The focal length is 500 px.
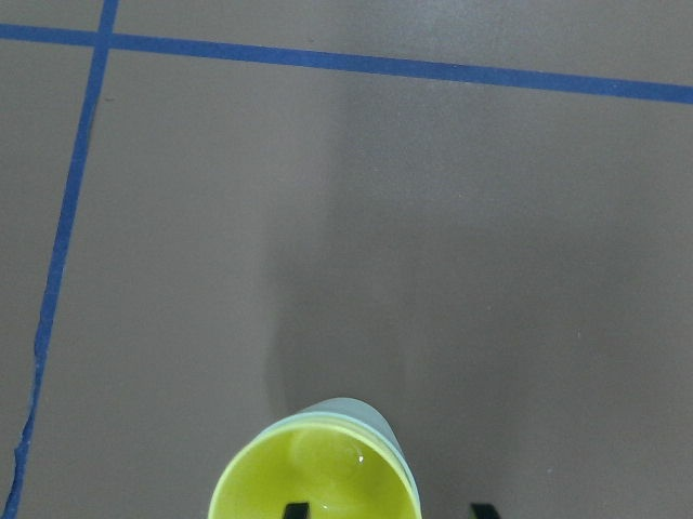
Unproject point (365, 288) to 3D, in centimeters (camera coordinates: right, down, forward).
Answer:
(1.1, 1.7, 28.5)

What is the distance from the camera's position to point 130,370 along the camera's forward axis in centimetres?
29.5

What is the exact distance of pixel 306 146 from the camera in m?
0.296

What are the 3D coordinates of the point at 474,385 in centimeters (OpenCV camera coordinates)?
(7.0, 7.0, 27.4)

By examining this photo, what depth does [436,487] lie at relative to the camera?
27.2cm

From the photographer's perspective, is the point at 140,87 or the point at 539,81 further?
the point at 140,87

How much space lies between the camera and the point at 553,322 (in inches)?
10.77

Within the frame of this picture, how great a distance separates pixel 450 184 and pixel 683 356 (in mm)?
155

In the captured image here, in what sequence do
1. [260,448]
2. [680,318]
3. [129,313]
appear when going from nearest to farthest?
1. [260,448]
2. [680,318]
3. [129,313]

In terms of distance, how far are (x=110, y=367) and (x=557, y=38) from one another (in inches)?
12.75

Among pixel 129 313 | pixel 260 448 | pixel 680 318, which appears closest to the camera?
pixel 260 448

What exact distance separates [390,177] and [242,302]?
11.3 centimetres

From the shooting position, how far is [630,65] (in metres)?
0.282

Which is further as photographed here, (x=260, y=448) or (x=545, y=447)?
(x=545, y=447)

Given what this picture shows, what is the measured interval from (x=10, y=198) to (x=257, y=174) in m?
0.159

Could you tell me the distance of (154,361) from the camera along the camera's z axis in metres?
0.294

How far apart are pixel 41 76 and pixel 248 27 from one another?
0.451 feet

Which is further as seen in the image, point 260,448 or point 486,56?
point 486,56

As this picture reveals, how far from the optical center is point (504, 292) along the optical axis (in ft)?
0.911

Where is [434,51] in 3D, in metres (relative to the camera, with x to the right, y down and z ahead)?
(0.052, -0.122, 0.294)

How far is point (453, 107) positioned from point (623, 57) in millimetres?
99

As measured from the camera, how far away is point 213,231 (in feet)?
0.974

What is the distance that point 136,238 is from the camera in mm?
301
